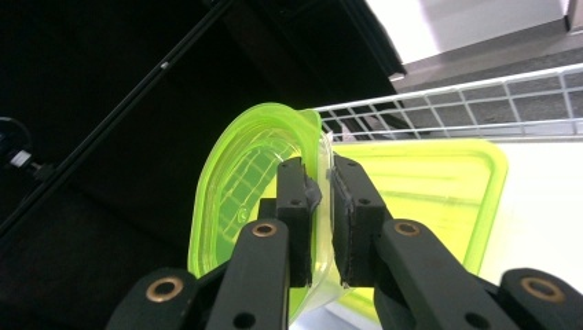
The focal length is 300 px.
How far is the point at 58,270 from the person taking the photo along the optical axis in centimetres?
95.5

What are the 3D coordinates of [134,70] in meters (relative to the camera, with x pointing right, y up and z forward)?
(-0.551, 0.330, 1.045)

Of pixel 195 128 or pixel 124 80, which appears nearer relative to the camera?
pixel 124 80

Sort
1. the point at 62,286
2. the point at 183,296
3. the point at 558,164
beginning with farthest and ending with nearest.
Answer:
the point at 62,286 > the point at 558,164 > the point at 183,296

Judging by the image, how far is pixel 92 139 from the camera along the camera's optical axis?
94.7cm

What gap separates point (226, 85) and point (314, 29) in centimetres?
46.2

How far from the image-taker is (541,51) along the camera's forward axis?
1.313 m

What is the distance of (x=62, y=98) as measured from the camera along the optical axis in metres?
0.920

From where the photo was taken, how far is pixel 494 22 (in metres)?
1.468

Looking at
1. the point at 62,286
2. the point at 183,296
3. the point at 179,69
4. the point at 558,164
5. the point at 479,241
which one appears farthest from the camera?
the point at 179,69

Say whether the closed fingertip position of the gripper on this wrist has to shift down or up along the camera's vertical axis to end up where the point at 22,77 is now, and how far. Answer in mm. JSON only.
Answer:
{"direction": "up", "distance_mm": 259}

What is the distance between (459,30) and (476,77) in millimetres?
314

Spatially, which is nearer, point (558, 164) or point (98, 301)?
point (558, 164)

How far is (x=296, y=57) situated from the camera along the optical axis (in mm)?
1435

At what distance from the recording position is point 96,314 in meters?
1.009

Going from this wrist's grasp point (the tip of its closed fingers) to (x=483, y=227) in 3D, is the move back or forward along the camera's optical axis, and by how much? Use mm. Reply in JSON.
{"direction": "forward", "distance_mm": 25}

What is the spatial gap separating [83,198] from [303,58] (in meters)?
1.062

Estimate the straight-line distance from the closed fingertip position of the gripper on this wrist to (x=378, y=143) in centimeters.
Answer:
12.3

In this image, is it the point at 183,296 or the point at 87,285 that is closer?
the point at 183,296

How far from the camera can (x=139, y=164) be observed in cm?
108.5

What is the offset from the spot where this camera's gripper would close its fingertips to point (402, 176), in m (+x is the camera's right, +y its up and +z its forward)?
(0.065, -0.001, 0.085)

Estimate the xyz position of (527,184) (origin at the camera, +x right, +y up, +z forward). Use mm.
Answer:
(144, -12, 180)

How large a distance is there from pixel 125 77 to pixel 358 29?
2.976ft

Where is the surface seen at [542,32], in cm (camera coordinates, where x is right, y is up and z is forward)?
(116.5, 61.3, 137.6)

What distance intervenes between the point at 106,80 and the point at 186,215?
0.571 metres

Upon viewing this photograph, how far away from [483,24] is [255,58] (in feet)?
3.828

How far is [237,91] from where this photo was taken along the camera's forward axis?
132.0 centimetres
